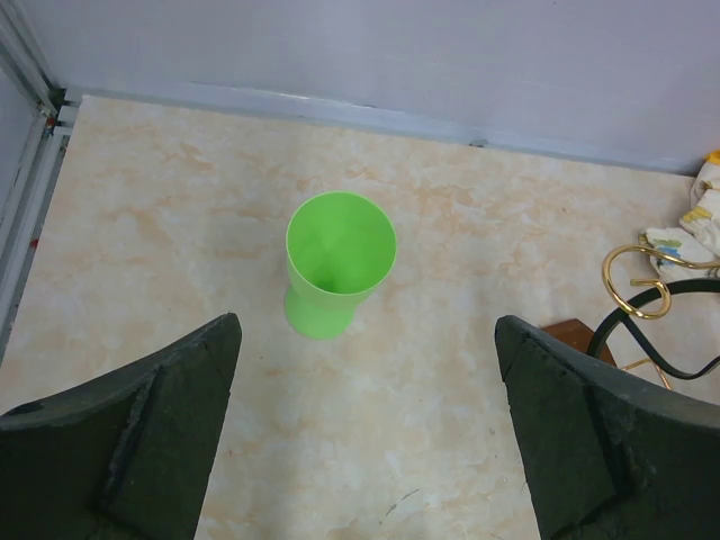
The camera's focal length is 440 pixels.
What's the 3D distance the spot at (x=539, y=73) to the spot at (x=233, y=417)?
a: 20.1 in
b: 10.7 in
a
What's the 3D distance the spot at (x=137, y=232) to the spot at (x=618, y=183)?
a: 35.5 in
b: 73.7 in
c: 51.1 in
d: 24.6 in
d
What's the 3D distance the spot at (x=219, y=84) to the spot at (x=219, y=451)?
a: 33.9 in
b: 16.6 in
b
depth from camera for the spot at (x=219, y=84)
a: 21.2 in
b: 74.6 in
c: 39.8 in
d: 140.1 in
a
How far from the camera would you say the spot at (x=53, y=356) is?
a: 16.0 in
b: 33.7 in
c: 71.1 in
a
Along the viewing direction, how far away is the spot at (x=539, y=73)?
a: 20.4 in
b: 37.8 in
a
